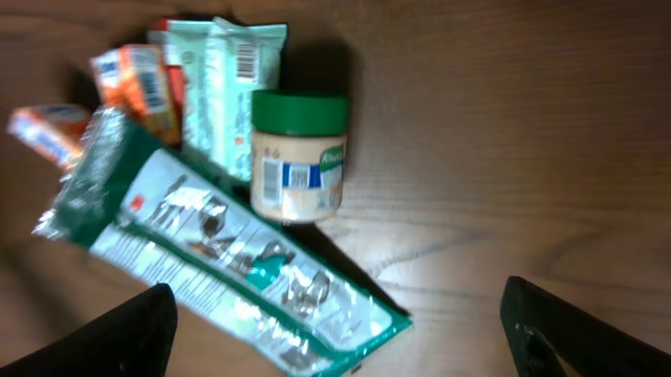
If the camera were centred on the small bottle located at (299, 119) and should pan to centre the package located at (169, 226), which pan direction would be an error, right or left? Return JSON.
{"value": "right"}
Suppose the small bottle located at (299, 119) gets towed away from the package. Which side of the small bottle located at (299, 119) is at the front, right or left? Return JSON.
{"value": "right"}
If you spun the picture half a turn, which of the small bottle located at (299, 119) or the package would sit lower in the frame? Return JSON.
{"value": "the small bottle"}
